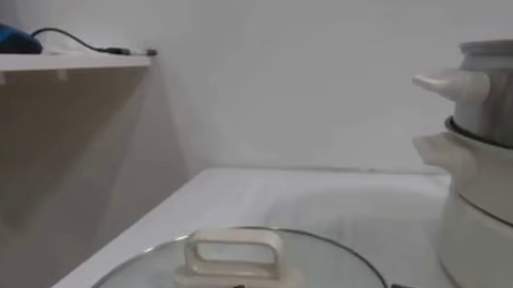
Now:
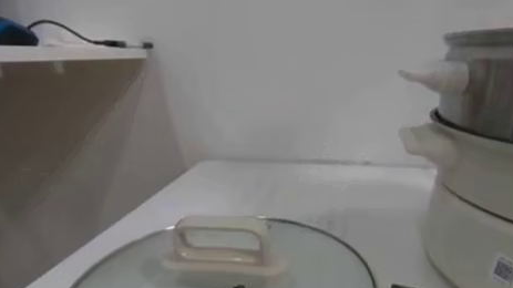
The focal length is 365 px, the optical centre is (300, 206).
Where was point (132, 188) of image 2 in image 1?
[134, 196]
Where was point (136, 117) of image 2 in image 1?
[139, 125]
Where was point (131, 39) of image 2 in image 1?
[135, 46]
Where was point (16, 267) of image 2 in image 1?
[15, 276]
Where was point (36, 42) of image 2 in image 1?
[39, 50]
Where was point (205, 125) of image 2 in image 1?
[209, 133]
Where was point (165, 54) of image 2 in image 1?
[169, 61]
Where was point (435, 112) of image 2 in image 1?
[451, 121]
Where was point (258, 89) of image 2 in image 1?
[263, 96]
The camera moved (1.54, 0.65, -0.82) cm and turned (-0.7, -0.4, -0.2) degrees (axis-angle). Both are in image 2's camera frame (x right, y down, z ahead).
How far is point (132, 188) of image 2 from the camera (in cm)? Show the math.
In image 1: (134, 196)
Lens distortion: small
Without the rotation = (134, 196) rotated by (0.7, 0.4, 0.2) degrees = (137, 191)
Shift in x = 137 − 132 = 5 px, too small to triangulate
Depth ≈ 80.1 cm
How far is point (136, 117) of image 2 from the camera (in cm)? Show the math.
In image 1: (139, 125)
Lens distortion: small
Without the rotation = (139, 125) rotated by (0.7, 0.4, 0.2) degrees = (142, 120)
Shift in x = 142 − 136 = 6 px, too small to triangulate
Depth ≈ 73.6 cm
